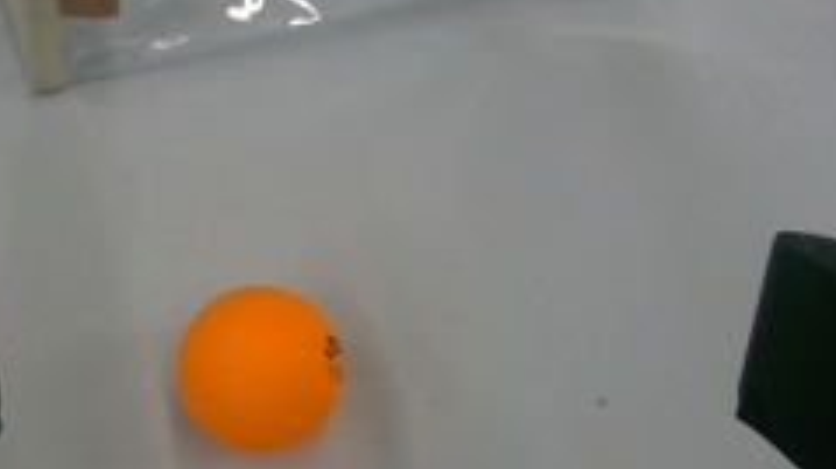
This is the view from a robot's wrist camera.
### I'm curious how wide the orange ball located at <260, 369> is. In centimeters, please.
~4 cm.

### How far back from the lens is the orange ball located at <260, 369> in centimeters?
~17 cm.

